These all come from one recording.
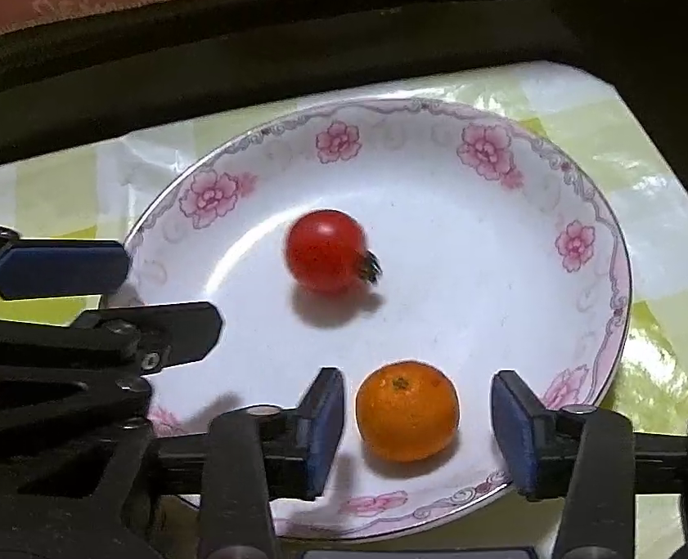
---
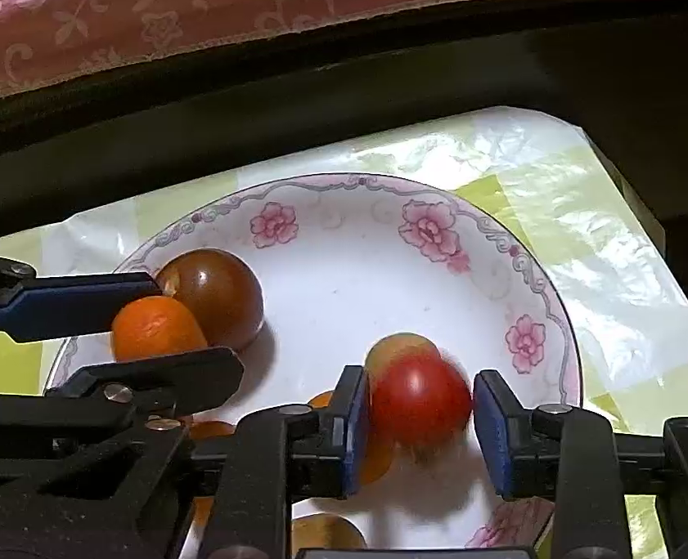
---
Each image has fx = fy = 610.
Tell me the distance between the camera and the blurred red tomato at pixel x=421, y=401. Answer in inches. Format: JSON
{"result_in": 5.4}
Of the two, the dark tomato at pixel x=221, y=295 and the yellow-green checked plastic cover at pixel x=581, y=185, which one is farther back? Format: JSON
{"result": "yellow-green checked plastic cover"}
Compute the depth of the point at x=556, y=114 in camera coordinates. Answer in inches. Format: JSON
{"result_in": 11.2}
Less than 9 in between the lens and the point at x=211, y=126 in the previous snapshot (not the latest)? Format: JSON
{"result": false}
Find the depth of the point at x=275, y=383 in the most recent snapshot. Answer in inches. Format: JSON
{"result_in": 8.4}
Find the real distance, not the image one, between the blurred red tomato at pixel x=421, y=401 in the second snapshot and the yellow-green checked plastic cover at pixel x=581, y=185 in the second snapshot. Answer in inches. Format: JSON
{"result_in": 5.8}
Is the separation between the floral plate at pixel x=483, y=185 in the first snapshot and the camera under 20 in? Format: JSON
{"result": true}
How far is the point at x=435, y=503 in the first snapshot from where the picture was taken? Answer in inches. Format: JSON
{"result_in": 5.7}
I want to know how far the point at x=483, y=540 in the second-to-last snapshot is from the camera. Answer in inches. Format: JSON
{"result_in": 6.5}
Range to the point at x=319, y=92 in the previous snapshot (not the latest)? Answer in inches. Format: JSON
{"result_in": 12.1}
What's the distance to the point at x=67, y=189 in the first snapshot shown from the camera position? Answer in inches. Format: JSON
{"result_in": 11.7}
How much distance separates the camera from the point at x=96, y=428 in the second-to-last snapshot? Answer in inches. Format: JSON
{"result_in": 4.4}
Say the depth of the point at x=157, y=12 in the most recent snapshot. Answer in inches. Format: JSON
{"result_in": 9.8}
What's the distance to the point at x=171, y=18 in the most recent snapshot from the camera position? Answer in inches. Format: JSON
{"result_in": 9.9}
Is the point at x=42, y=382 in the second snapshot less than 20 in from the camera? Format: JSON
{"result": true}
